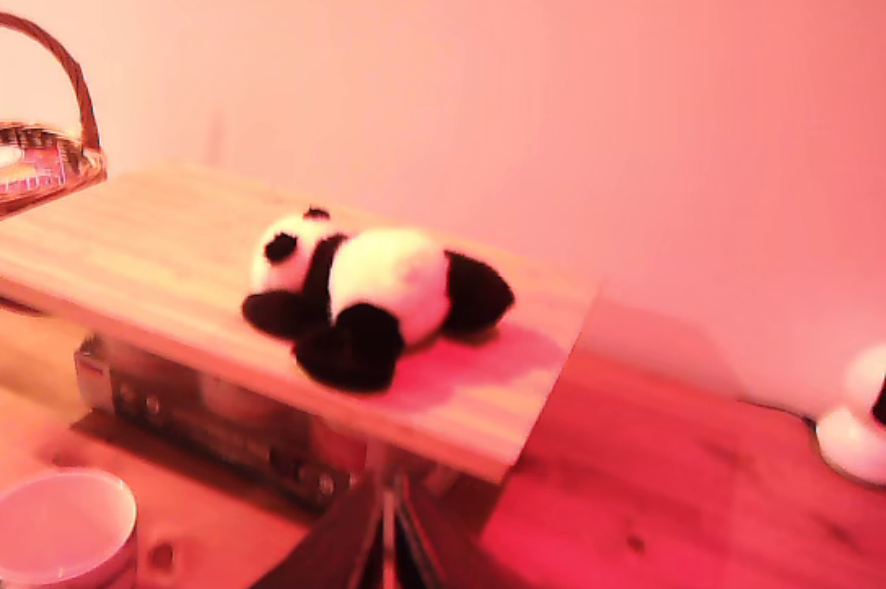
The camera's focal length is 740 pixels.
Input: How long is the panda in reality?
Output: 16.6 cm
